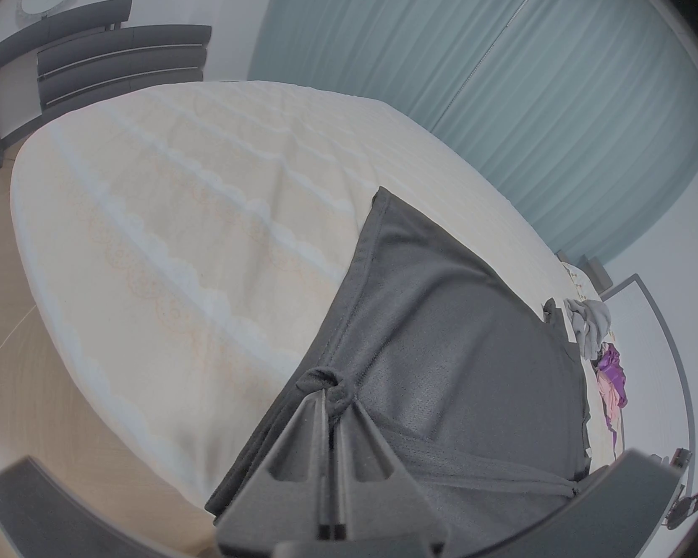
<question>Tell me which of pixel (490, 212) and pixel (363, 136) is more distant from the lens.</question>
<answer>Pixel (490, 212)</answer>
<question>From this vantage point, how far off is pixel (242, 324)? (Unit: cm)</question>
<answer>11.2 centimetres</answer>
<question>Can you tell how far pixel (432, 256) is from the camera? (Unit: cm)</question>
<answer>22.6 centimetres</answer>
